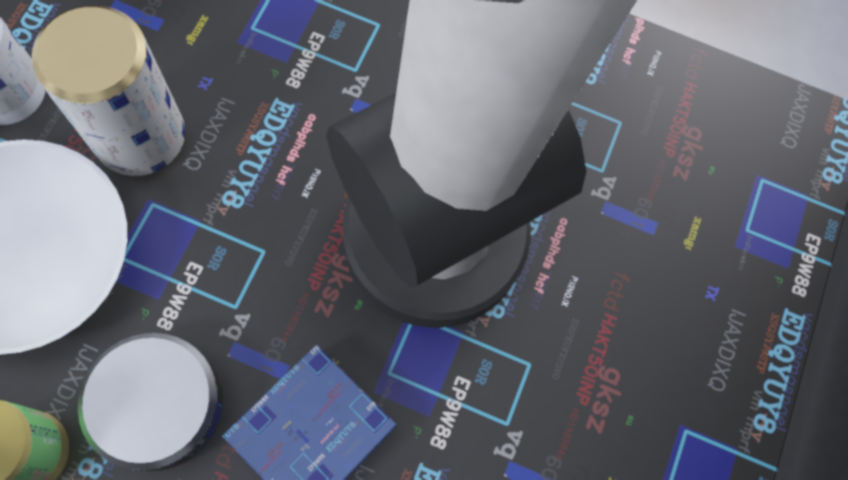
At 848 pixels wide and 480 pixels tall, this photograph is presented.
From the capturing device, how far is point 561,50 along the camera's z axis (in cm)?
25.8

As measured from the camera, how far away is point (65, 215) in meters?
0.578

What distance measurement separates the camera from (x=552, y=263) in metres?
0.596

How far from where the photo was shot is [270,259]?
1.911 feet

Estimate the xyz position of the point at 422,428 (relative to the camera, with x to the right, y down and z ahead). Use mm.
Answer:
(-1, 127, 554)

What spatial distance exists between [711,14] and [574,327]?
1.302 metres

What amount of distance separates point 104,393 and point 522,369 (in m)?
0.274

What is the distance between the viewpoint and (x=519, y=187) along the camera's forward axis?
42.5 centimetres

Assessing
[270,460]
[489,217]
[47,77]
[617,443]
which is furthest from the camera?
[617,443]

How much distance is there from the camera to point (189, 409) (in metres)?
0.514

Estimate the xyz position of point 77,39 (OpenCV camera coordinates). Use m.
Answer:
(-0.206, -0.119, 0.489)

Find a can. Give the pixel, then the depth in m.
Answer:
(150,403), 0.513 m

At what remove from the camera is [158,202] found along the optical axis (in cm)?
59.0

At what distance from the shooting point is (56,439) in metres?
0.514

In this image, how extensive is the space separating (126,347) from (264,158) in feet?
0.553

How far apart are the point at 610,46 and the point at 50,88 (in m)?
0.411

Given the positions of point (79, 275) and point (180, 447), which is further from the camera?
point (79, 275)

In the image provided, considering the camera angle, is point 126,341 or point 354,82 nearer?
point 126,341
